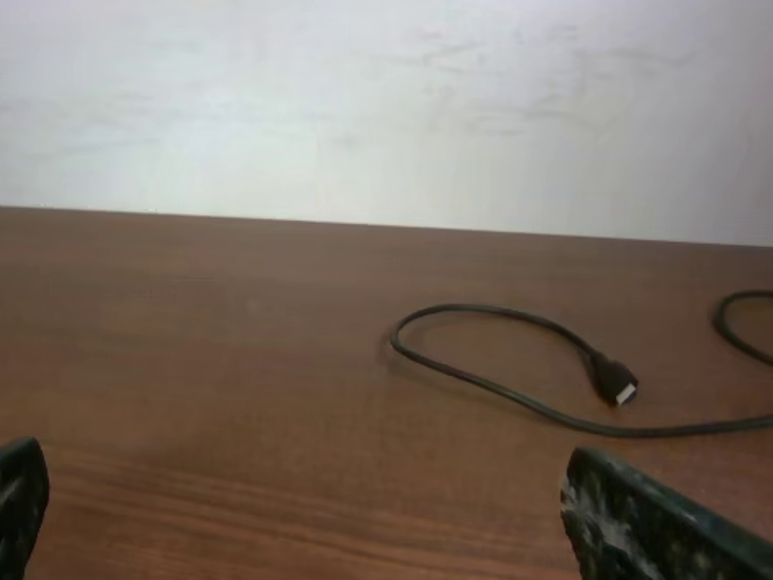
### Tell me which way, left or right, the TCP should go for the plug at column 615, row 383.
Right.

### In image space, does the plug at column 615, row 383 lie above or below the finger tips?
Above.

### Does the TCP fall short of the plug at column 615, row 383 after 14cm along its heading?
Yes.

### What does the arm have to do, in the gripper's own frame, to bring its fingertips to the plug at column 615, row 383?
Right: 20.5cm, then down: 13.9cm, then forward: 22.7cm.

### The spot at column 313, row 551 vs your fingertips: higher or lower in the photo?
Lower.

